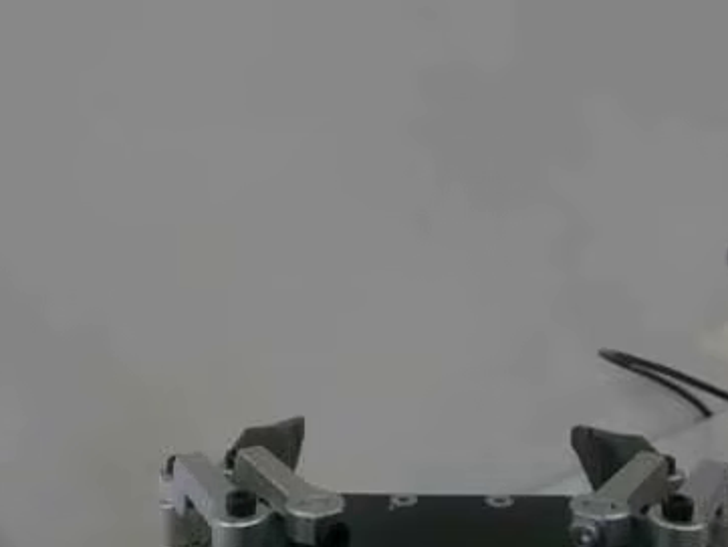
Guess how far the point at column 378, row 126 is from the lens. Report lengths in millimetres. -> 597 mm
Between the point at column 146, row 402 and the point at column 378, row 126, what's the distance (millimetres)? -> 319 mm
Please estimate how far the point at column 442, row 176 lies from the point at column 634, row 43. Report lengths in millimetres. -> 223 mm
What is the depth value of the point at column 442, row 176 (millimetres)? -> 609 mm
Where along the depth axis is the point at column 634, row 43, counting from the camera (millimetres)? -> 615 mm
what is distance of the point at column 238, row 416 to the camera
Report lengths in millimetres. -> 607 mm
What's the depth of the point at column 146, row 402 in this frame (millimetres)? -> 595 mm
